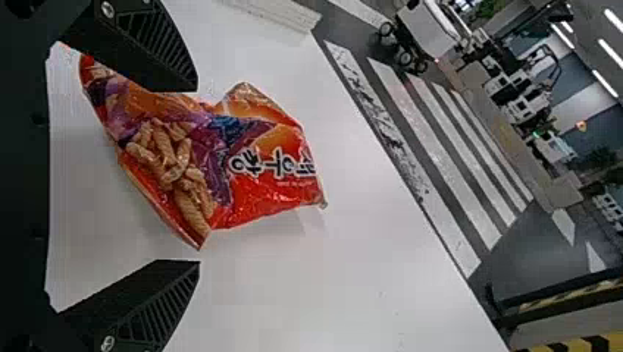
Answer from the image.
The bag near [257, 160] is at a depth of 0.30 m.
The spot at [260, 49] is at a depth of 0.51 m.
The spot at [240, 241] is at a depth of 0.30 m.
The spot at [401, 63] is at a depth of 4.18 m.
